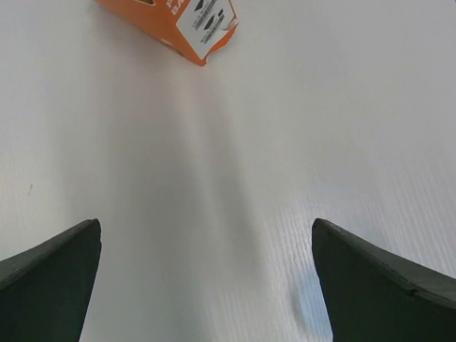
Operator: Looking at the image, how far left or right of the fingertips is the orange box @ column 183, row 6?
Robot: 1.5 centimetres to the left
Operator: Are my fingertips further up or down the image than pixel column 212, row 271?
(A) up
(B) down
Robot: (A)
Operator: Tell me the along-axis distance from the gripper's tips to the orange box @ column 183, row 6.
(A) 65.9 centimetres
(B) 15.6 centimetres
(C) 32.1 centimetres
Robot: (B)
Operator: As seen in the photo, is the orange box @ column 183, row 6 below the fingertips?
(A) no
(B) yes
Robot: (A)
